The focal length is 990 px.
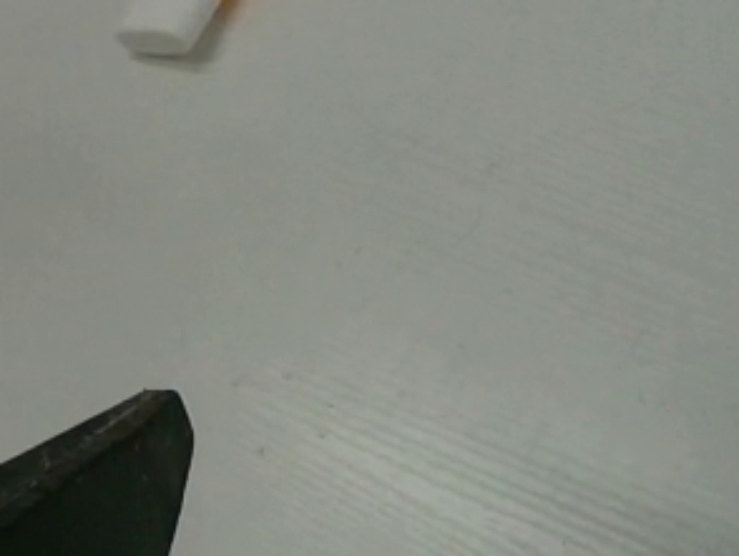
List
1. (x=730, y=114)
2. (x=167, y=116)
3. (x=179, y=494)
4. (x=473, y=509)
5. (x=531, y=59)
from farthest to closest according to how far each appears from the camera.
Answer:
(x=167, y=116), (x=531, y=59), (x=730, y=114), (x=473, y=509), (x=179, y=494)

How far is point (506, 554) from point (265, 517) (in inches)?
2.93

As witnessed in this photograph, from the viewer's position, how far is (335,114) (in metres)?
0.36

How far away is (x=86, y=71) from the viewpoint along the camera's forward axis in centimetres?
39.9

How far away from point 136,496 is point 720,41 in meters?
0.28

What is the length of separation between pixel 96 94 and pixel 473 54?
14.6 cm

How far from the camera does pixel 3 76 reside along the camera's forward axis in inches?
16.07

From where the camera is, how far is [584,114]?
33.9 centimetres

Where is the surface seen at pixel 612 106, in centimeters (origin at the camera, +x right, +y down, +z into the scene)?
(8.4, -6.0, 33.8)

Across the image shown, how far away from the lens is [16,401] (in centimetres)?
34.3

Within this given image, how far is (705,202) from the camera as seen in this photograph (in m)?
0.31

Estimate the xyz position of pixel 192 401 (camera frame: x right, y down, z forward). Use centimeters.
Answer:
(-5.6, 4.0, 32.8)

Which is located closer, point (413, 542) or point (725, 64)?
point (413, 542)

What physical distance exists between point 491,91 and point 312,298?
9.8 cm

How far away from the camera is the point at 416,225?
336 millimetres

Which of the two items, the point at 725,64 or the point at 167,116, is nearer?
the point at 725,64

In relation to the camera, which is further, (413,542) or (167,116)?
(167,116)

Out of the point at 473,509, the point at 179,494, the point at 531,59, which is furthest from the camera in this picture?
the point at 531,59

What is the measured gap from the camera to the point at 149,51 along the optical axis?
1.278 ft

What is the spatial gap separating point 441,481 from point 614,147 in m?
0.13

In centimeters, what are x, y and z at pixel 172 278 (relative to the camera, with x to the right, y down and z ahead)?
(-6.7, 0.0, 35.0)

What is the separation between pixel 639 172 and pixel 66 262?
202 mm

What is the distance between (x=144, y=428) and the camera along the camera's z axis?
0.14 metres
